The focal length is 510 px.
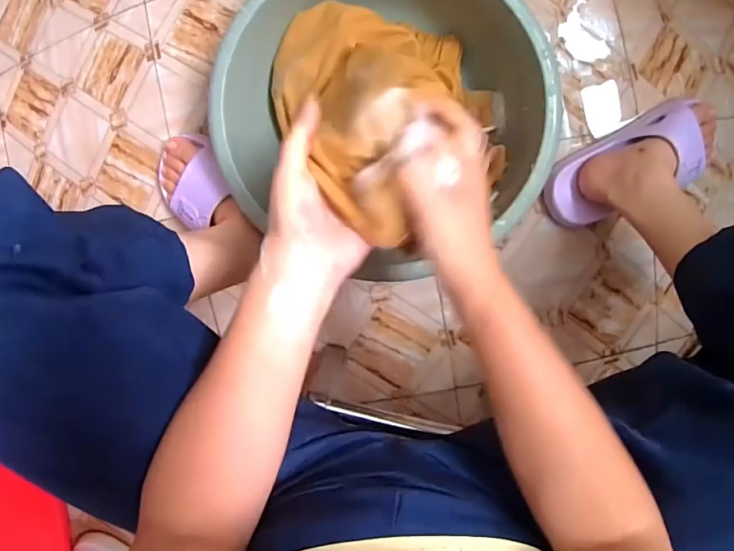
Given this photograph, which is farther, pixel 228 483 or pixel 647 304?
pixel 647 304

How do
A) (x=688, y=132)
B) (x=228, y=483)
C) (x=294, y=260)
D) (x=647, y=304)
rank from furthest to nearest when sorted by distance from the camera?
(x=647, y=304) → (x=688, y=132) → (x=294, y=260) → (x=228, y=483)

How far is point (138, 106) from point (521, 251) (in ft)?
1.766

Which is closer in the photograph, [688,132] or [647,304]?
[688,132]

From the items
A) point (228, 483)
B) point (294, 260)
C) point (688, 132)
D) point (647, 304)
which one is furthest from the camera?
point (647, 304)

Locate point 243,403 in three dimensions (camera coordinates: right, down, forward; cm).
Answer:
(-8.1, 8.5, 31.9)

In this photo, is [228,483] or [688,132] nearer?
[228,483]

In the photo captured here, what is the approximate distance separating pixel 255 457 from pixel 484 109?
17.33 inches

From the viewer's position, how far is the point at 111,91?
59.6 centimetres

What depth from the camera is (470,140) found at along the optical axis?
364 mm

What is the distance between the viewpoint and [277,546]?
0.304m

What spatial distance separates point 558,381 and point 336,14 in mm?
420

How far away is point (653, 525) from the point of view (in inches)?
10.61

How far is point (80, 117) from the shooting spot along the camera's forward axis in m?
0.609

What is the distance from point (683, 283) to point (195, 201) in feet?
1.755

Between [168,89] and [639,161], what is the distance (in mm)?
586

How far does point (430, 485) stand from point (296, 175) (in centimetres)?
24.4

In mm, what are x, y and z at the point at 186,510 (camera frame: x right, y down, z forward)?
(-112, 147, 278)

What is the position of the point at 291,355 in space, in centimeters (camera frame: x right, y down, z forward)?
(-5.1, 5.5, 34.1)

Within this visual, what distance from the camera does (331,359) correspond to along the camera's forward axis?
655 mm

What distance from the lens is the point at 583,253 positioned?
0.619m

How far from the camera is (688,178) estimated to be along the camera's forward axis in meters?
0.509

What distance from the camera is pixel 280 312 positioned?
1.116 feet
